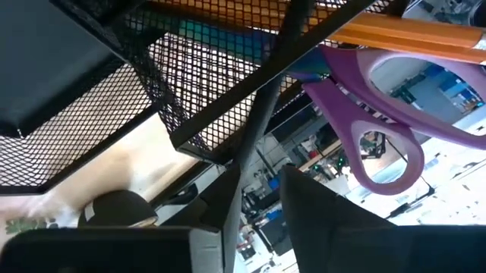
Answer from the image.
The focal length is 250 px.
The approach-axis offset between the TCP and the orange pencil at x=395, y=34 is 1.6 cm.
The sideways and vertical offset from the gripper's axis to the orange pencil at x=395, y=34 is 5.4 cm to the right and 5.9 cm up.
